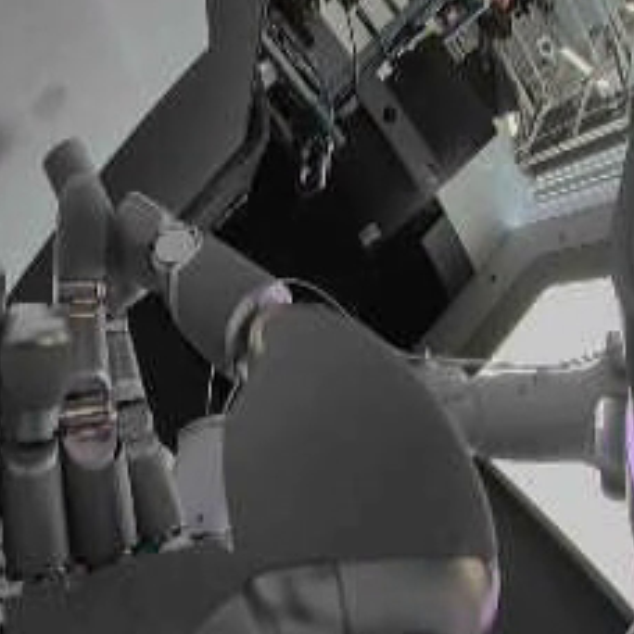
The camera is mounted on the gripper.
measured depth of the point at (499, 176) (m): 3.591
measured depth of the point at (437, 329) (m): 3.981
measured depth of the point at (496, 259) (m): 3.884
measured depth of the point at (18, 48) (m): 0.073
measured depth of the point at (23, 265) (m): 0.185
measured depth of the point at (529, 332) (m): 2.759
